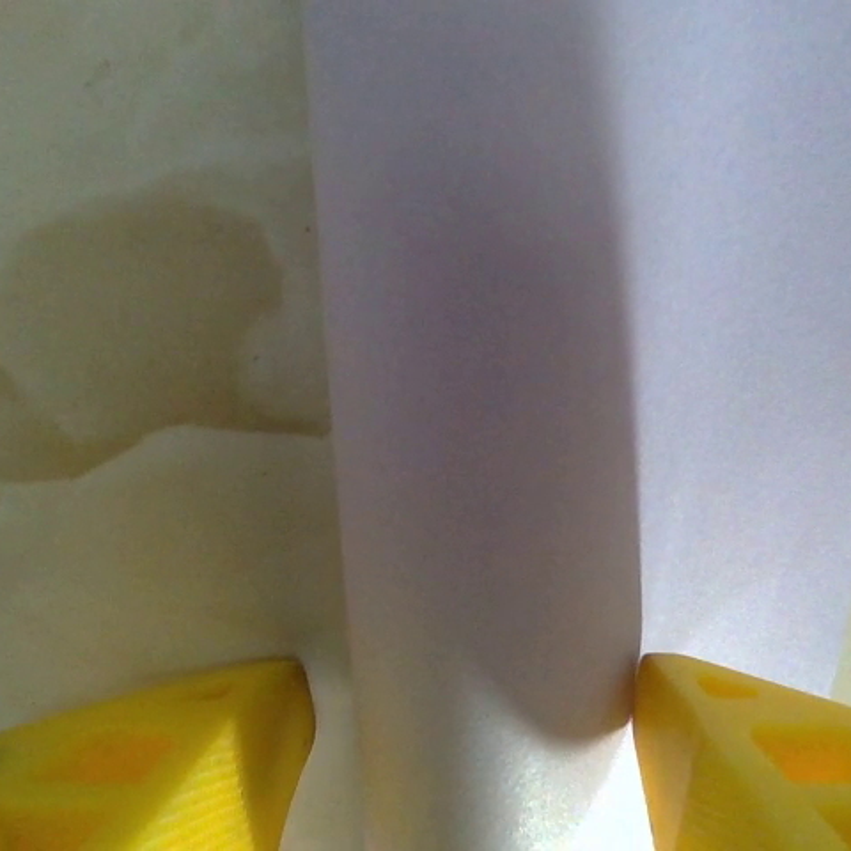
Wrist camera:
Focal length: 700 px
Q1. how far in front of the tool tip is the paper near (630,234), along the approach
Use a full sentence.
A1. The forward offset of the paper near (630,234) from the gripper's fingertips along the gripper's pointing direction is 1.4 centimeters.

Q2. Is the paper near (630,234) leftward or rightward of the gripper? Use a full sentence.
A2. Aligning the TCP with the paper near (630,234) requires a shift to the right.

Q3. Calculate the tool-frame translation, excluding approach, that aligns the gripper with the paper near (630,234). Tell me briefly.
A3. You'd move 1.9 centimeters to the right and 5.7 centimeters up.

